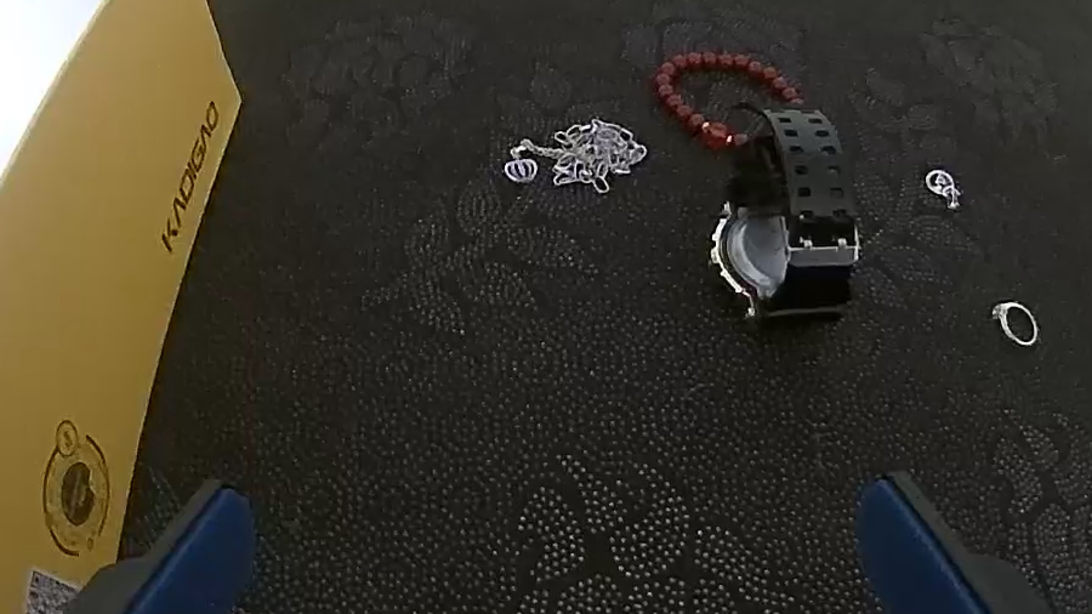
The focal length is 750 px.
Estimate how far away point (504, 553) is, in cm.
21.2
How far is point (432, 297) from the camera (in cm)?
26.5
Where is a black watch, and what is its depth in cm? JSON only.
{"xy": [784, 160], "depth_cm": 21.9}
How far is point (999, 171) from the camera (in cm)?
30.2
